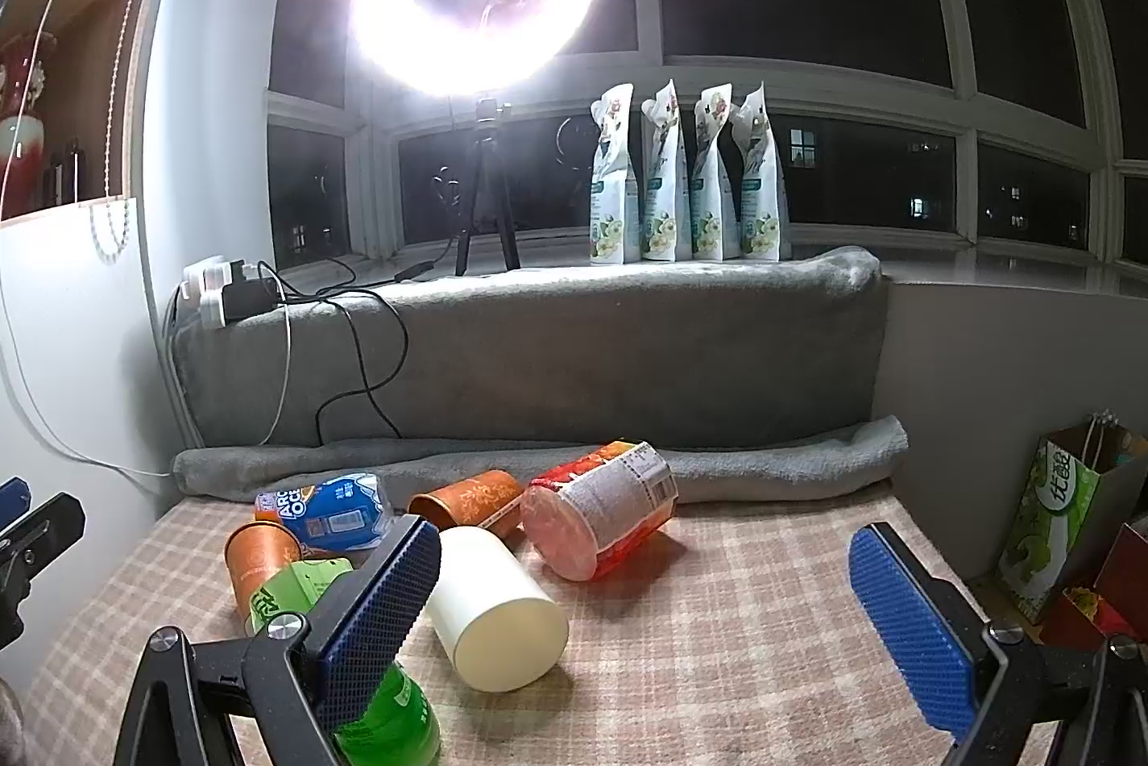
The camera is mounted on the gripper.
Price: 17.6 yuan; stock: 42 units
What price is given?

17.6 yuan

Width of the object at 603,518 please.

77 mm

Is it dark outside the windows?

Yes, it is dark outside.

What's the real length of the object at 603,518, longest dimension?

120 mm

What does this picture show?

A gripper with blue pads reaches over a checked cloth holding cups, bottles and other containers, with a bright lamp and dark windows behind.

